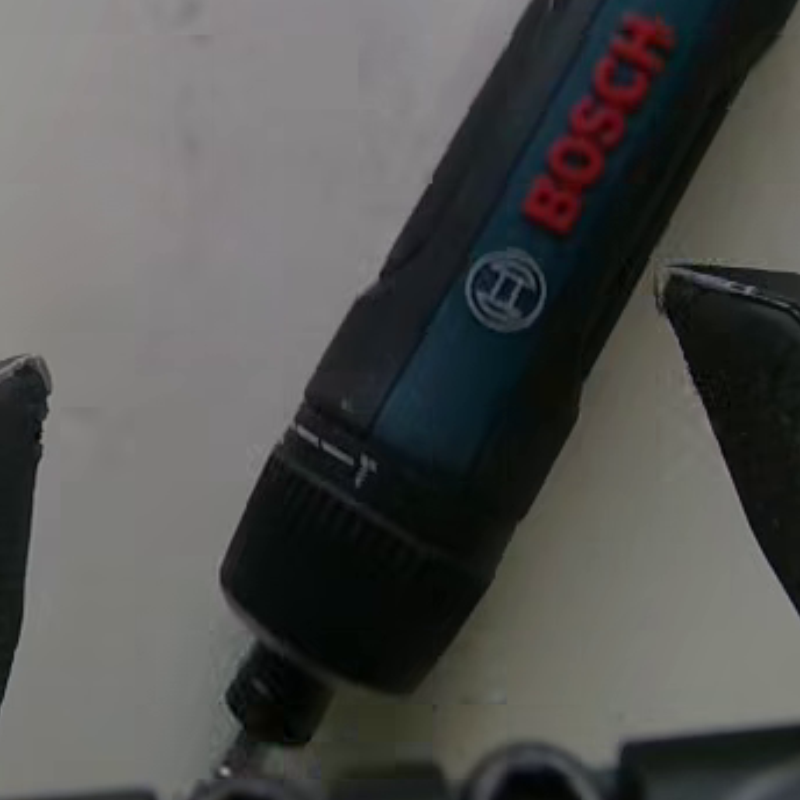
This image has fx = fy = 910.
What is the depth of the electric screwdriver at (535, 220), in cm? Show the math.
True size ≈ 3.4 cm
Opposite edges: (435, 167), (640, 277)
Size in the image = √((640 − 435)² + (277 − 167)²) = 233 px
Depth = focal length × true size ÷ size in the image = 910 × 3.4 ÷ 233 = 13.3 cm
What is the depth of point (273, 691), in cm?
13.0
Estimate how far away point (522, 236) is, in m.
0.125
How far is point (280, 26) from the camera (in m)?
0.168
